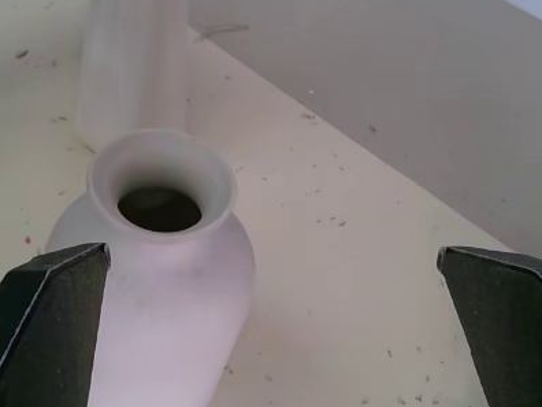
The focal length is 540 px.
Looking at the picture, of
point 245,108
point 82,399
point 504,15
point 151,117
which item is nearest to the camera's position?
point 82,399

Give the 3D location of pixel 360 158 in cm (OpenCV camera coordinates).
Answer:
(7.0, -3.5, 42.9)

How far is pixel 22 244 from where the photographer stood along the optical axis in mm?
293

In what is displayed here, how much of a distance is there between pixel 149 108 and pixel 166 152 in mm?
151

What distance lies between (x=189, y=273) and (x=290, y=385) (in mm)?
147

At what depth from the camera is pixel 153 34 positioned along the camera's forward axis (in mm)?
294

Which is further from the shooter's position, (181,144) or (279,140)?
(279,140)

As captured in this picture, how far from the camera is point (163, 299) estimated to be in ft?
0.541

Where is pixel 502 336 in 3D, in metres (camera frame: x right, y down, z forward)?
(0.036, 0.021, 0.086)

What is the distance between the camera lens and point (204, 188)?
7.05 inches

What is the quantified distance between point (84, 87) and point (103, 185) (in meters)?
0.179

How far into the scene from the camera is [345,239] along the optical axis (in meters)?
0.368

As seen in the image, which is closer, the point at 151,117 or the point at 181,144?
the point at 181,144

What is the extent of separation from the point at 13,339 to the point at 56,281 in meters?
0.014

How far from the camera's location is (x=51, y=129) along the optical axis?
0.357 metres

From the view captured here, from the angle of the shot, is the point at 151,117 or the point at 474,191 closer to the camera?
the point at 151,117

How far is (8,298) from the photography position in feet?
0.228

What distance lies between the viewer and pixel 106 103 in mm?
318

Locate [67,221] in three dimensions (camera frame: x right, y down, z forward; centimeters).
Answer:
(-7.2, 0.6, 18.7)

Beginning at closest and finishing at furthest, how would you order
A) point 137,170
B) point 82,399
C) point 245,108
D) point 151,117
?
point 82,399 → point 137,170 → point 151,117 → point 245,108

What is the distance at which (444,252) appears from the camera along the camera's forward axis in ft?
0.353

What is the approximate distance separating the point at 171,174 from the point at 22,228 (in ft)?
0.526

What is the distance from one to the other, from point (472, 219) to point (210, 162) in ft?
0.959
